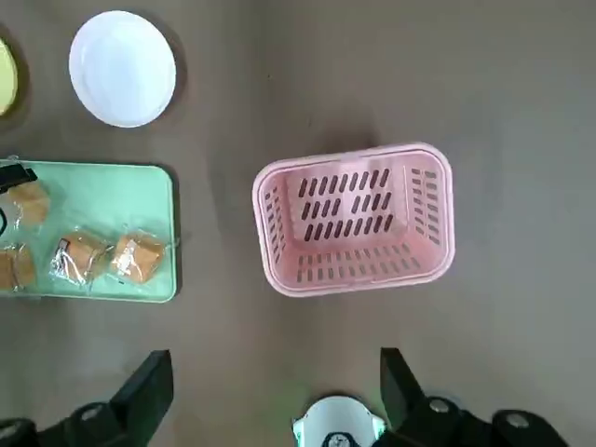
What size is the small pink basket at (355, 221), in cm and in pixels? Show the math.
Actual span: about 27.5 cm
Opposite edges: (259, 232), (452, 209)
Apparent span = sqrt((452 - 259)^2 + (232 - 209)^2) = 194 px
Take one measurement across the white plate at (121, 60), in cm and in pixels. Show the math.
Actual span: about 18.6 cm
Opposite edges: (69, 69), (175, 69)
Apparent span = 175 - 69 = 106 px
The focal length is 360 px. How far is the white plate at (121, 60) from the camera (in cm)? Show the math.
Depth = focal length * actual span / apparent span = 360 * 18.6 / 106 = 63.2 cm
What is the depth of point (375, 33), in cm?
58.9
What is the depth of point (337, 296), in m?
0.695
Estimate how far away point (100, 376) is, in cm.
76.3
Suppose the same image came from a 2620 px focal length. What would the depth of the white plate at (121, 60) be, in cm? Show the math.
Depth = focal length * actual span / apparent span = 2620 * 18.6 / 106 = 459.7 cm
